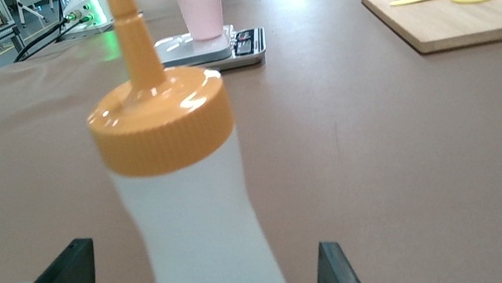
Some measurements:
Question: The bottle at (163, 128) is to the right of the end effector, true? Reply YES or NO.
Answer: NO

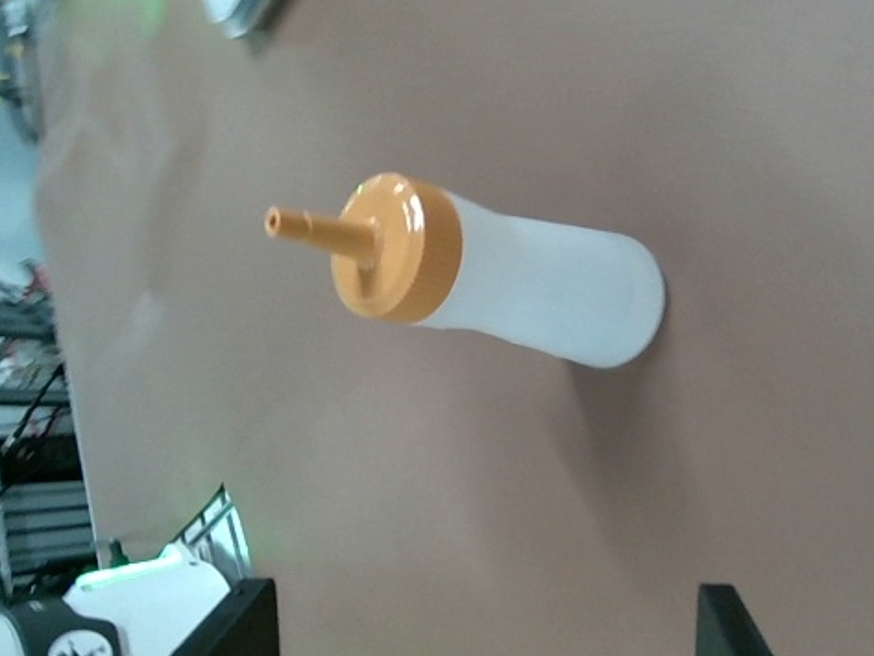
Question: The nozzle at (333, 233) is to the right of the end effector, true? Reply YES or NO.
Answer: NO

